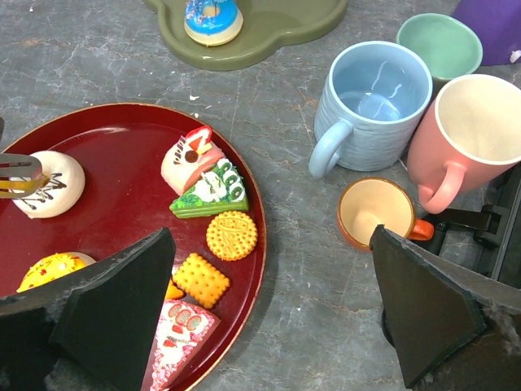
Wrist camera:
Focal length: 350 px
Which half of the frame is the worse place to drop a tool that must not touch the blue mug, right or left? right
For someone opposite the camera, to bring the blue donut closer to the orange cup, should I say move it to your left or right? left
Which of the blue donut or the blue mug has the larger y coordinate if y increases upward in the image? the blue donut
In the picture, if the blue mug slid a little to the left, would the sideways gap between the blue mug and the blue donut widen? no
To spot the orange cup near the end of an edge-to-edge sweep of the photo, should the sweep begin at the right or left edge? left
